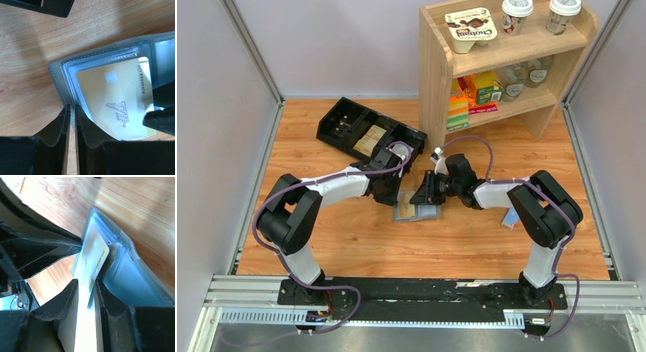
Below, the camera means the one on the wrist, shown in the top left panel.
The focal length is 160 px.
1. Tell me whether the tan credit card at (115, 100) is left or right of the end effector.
Right.
